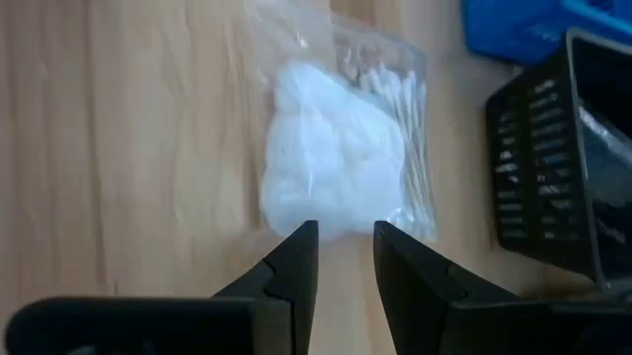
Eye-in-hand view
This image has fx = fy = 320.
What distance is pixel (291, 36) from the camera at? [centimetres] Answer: About 14.2 cm
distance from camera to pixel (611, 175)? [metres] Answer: About 0.194 m
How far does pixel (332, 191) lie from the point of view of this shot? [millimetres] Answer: About 120 mm
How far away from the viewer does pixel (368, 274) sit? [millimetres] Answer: About 142 mm
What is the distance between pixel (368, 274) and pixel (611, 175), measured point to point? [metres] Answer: About 0.171 m
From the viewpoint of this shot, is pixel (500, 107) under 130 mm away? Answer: No
